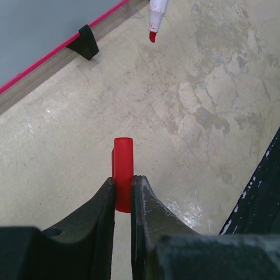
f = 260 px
the red cap at pixel 123,166 z-depth = 141 millimetres
required jaw opening for the red cap at pixel 123,166 = 12 millimetres
the red cap at pixel 123,166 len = 41 millimetres
